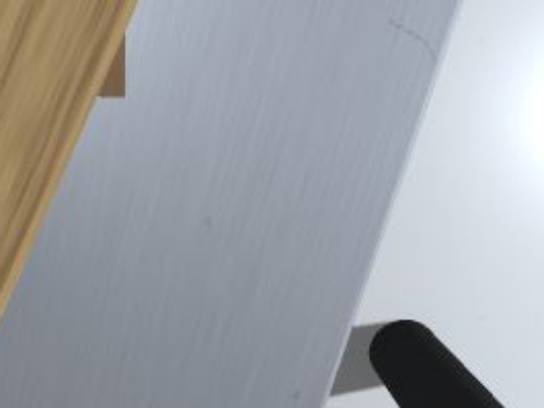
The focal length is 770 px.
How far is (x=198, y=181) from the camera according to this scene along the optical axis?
226mm

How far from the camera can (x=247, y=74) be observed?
8.77 inches

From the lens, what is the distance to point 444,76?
1.01 metres

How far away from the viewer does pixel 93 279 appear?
0.23 metres

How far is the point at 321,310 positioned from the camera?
0.781ft

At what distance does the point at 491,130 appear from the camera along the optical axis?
1.03 m

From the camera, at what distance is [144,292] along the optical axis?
23.0 cm
